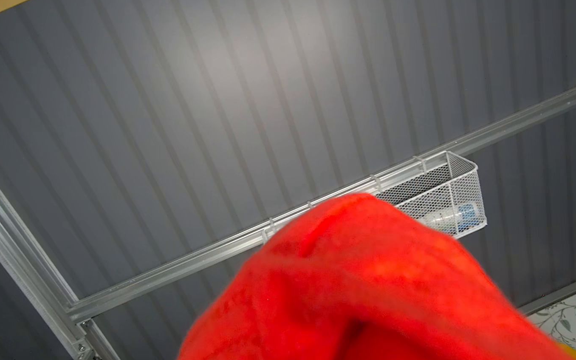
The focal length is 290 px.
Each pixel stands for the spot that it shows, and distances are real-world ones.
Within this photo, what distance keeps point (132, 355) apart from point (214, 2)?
2.261ft

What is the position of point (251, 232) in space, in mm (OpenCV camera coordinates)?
(-74, 101, 579)

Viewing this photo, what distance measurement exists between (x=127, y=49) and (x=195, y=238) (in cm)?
33.6

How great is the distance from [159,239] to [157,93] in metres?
0.262

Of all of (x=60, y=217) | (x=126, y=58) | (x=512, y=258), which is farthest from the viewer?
(x=512, y=258)

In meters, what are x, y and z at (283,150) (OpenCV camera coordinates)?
(-0.009, -0.051, 0.559)

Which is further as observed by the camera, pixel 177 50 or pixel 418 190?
pixel 418 190

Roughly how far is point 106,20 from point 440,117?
61.8cm

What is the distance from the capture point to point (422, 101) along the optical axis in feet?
1.878

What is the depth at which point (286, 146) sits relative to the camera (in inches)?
21.98

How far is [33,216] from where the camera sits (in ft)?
1.724

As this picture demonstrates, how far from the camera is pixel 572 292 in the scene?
0.714 metres

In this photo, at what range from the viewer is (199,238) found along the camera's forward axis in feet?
1.901

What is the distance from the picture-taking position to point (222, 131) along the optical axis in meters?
0.536

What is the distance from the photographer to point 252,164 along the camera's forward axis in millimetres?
558

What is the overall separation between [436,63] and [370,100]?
0.459 feet

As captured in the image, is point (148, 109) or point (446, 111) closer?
point (148, 109)

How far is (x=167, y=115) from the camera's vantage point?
0.516 m

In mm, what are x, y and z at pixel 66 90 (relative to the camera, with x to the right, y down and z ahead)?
(-369, -138, 486)

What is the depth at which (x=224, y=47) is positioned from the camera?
50.3 centimetres

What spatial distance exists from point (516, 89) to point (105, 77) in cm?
77.8

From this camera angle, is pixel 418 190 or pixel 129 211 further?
pixel 418 190

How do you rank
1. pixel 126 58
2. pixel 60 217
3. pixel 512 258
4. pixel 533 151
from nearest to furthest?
pixel 126 58, pixel 60 217, pixel 533 151, pixel 512 258
